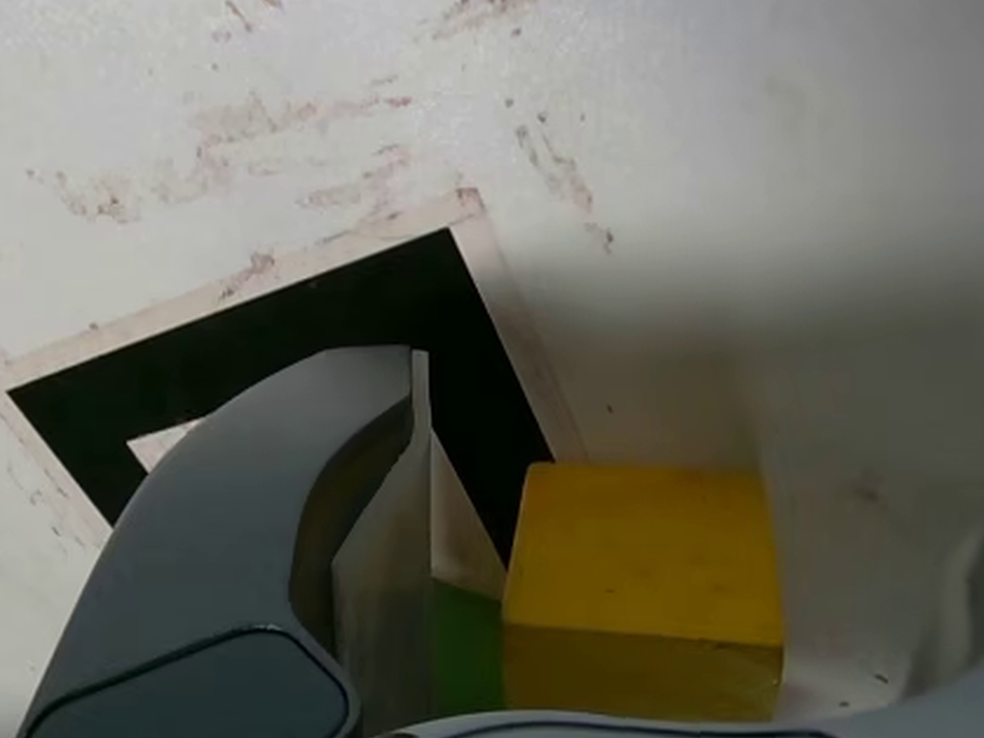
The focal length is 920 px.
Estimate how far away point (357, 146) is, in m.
0.14
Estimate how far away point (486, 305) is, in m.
0.15
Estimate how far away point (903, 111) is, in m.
0.12
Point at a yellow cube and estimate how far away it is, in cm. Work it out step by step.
Position in the image: (643, 589)
Edges: (507, 589), (779, 597)
Size in the image = sqrt((779 - 507)^2 + (597 - 589)^2) = 272 px
Actual size: about 3.9 cm
Distance = focal length * actual size / size in the image = 920 * 3.9 / 272 = 13.2 cm
